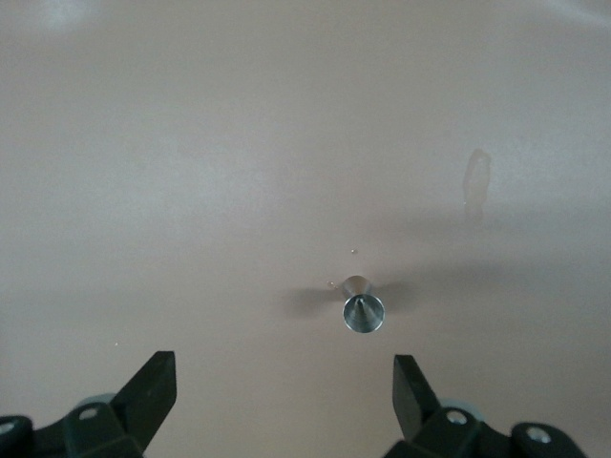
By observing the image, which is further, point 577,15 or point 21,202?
point 21,202

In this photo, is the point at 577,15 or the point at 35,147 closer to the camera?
the point at 577,15

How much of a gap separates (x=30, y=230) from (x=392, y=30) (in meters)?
0.608

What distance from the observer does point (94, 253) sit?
21.79 inches

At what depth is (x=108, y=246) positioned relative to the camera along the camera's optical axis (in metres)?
0.552

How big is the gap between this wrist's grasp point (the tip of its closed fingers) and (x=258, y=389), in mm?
440

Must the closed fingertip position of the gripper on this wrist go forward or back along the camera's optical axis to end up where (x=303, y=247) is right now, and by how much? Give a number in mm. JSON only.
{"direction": "forward", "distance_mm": 377}

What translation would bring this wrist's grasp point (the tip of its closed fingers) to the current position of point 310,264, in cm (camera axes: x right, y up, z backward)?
(1.4, 1.6, -37.9)

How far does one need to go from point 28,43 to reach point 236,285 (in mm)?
462

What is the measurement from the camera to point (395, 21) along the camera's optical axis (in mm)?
511

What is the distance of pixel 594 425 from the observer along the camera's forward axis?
551mm

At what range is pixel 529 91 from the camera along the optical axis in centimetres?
51.3

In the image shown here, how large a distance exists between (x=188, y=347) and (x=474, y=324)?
42.9 cm

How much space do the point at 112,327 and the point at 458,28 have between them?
0.668m

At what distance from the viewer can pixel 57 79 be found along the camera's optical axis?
21.04 inches

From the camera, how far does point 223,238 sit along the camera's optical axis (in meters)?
0.545

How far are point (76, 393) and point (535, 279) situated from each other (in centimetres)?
71.7

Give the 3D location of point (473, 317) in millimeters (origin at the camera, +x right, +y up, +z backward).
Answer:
(242, -124, -543)

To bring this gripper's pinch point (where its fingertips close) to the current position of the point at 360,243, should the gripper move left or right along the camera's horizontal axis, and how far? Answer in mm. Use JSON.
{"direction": "right", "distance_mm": 86}

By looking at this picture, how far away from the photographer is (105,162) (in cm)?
54.2

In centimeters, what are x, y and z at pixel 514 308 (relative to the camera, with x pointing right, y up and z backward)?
(30.2, -11.1, -54.0)

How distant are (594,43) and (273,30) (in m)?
0.442

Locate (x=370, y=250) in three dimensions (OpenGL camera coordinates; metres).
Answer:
(0.091, -0.025, -0.539)

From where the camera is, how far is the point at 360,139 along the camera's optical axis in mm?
526
